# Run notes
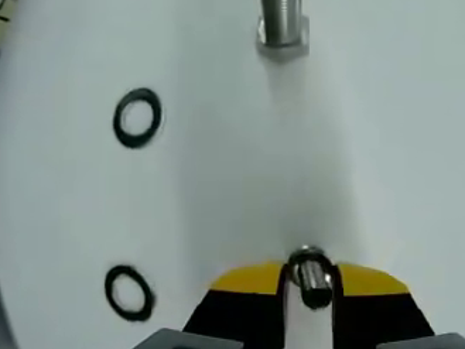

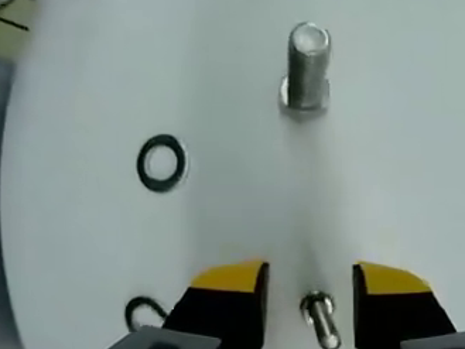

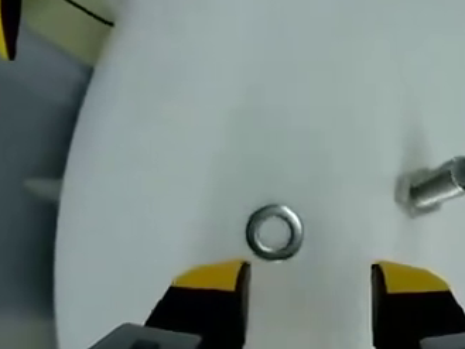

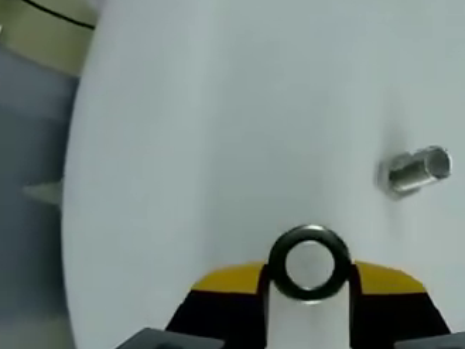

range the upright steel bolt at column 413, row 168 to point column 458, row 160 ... 80 mm.
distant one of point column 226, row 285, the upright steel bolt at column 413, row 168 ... The upright steel bolt at column 413, row 168.
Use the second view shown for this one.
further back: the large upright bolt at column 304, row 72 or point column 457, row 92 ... Point column 457, row 92.
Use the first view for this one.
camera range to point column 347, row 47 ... 151 mm.
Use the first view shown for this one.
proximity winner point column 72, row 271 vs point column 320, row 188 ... Point column 320, row 188.
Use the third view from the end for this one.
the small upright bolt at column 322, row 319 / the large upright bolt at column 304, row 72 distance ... 116 mm.
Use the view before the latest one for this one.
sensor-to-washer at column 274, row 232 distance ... 184 mm.
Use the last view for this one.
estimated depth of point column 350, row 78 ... 196 mm.
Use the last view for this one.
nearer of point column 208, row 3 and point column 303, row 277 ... Point column 303, row 277.
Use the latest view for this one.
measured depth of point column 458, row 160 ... 171 mm.
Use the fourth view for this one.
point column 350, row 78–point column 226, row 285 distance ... 171 mm.
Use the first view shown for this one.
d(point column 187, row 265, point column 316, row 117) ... 104 mm.
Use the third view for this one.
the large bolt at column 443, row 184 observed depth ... 117 mm.
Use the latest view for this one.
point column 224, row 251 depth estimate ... 201 mm.
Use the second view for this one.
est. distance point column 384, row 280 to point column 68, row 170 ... 207 mm.
